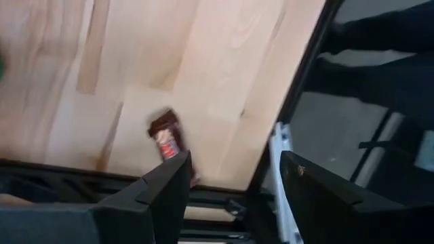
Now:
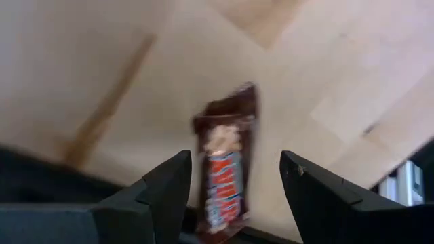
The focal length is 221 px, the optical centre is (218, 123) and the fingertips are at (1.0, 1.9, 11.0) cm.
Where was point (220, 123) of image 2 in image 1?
[160, 129]
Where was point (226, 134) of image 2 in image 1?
[164, 133]
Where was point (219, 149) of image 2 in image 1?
[162, 140]
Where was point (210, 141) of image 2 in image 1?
[158, 138]
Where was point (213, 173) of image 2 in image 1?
[164, 153]
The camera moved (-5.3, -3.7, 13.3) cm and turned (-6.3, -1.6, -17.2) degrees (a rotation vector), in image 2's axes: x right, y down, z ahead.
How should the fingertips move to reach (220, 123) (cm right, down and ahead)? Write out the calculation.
In image 1: (160, 129)
Lens distortion: small
With the camera's turn undone = (160, 129) rotated by (6.3, 1.6, 17.2) degrees = (171, 89)
Parallax in x = 171 − 220 = -49 px
Pixels from centre = 171 − 218 = -47 px
Depth = (focal length × move right − pixels from centre × move ahead) / parallax = (221 × (-5.3) − (-47) × 13.3) / (-49) = (-1171.3 − (-625.1)) / (-49) = -546.2 / (-49) = 11.1 cm
Right of the camera = (x − centre x) × depth / focal length = (220 − 218) × 11.1 / 221 = 0.1 cm
Down from the camera = (y − centre y) × depth / focal length = (123 − 123) × 11.1 / 221 = 0.0 cm
Offset = (right, down, depth) − fingertips = (0.1, 0.0, 11.1) − (1.0, 1.9, 11.0) = (-0.9, -1.9, 0.1) cm
Is that point where the fingertips would close? maybe
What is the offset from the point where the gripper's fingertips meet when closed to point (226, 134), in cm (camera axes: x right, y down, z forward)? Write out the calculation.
In image 1: (164, 133)
Lens distortion: small
With the camera's turn undone = (164, 133) rotated by (6.3, 1.6, 17.2) degrees = (173, 94)
Parallax in x = 173 − 226 = -53 px
Pixels from centre = 173 − 218 = -45 px
Depth = (focal length × move right − pixels from centre × move ahead) / parallax = (221 × (-5.3) − (-45) × 13.3) / (-53) = (-1171.3 − (-598.5)) / (-53) = -572.8 / (-53) = 10.8 cm
Right of the camera = (x − centre x) × depth / focal length = (226 − 218) × 10.8 / 221 = 0.4 cm
Down from the camera = (y − centre y) × depth / focal length = (134 − 123) × 10.8 / 221 = 0.5 cm
Offset = (right, down, depth) − fingertips = (0.4, 0.5, 10.8) − (1.0, 1.9, 11.0) = (-0.6, -1.4, -0.2) cm
Is that point where the fingertips would close? maybe
